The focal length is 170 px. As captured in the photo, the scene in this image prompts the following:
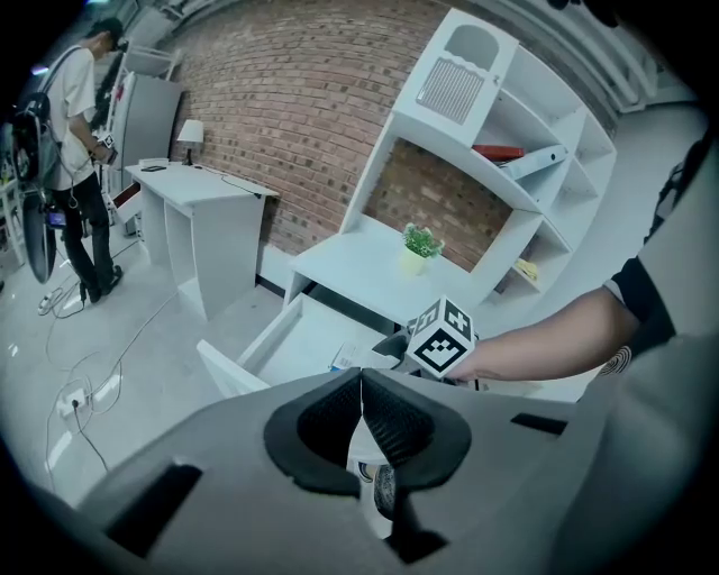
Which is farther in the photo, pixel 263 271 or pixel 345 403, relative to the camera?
pixel 263 271

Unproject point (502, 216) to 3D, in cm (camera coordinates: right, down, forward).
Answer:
(79.6, -38.1, 74.0)

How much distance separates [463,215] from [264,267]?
138.6 cm

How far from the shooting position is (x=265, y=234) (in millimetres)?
1128

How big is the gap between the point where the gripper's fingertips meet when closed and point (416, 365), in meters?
0.151

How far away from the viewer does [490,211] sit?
29.58 inches

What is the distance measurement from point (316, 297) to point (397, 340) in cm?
37.6

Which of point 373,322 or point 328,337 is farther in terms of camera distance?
point 373,322

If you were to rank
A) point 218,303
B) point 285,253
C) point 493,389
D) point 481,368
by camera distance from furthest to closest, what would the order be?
point 285,253
point 218,303
point 493,389
point 481,368

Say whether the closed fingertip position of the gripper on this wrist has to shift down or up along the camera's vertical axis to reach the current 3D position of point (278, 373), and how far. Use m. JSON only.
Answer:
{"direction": "down", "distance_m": 0.160}

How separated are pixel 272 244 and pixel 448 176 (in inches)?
47.52

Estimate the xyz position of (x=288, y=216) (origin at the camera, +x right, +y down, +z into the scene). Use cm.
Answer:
(-46.8, -45.4, 103.0)

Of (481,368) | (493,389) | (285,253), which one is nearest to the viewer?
(481,368)

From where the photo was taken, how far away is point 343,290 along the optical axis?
15.39 inches

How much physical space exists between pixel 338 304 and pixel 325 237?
0.577m

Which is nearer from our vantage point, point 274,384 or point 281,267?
point 274,384

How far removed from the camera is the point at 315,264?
42.4 centimetres

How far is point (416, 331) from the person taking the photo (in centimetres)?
22.9

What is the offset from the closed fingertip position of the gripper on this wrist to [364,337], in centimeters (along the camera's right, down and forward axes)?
(0.8, 10.7, 39.4)

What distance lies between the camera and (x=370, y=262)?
1.909ft

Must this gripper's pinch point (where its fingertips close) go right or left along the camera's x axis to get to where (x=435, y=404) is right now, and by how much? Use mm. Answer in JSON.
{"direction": "right", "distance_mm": 22}

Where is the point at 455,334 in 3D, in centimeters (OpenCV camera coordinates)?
(11.7, 6.0, 18.7)

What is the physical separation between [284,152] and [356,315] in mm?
1048

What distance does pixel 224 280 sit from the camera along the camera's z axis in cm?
86.1

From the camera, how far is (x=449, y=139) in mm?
447

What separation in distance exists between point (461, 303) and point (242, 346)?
1170 mm

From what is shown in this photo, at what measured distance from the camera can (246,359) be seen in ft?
0.932
